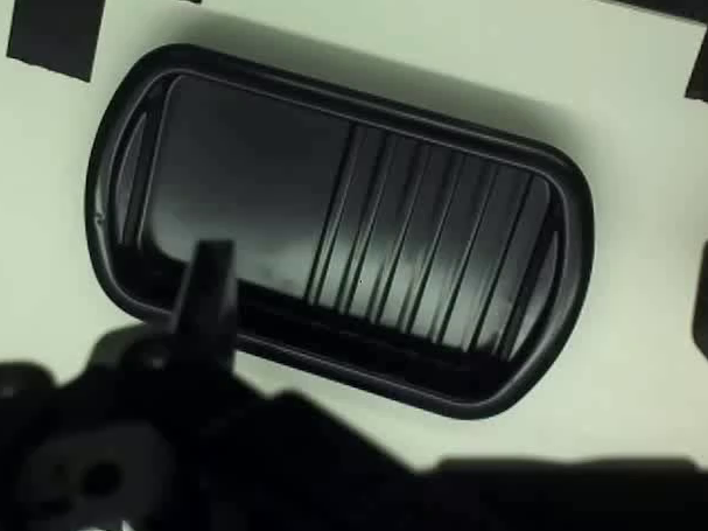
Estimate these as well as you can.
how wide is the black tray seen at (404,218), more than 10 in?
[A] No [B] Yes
A
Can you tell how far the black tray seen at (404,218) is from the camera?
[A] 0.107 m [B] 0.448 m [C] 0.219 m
B
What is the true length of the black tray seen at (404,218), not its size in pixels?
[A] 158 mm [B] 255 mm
B
